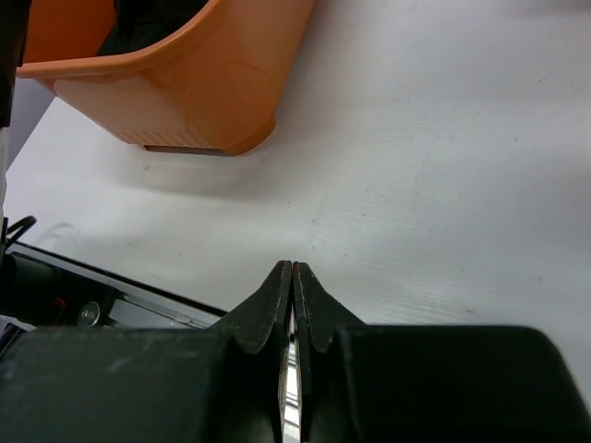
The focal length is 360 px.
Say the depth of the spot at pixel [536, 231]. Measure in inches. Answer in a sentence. The range from the camera to the spot at pixel [536, 231] is 11.1 inches.
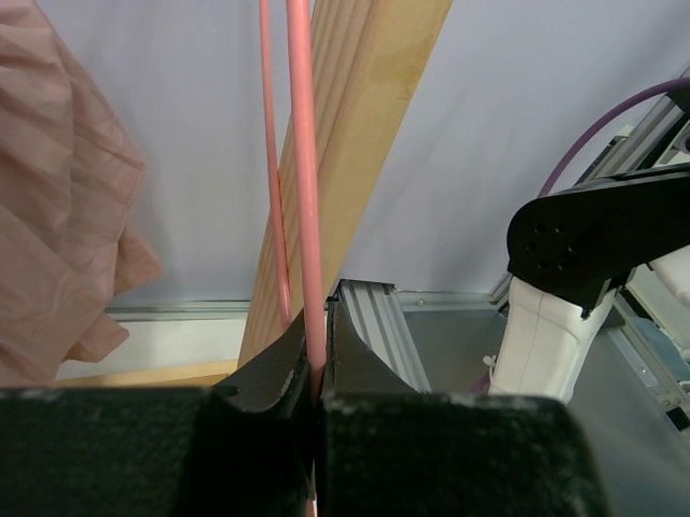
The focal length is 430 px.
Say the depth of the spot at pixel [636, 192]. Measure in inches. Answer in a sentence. The range from the camera to the spot at pixel [636, 192] is 8.7 inches.
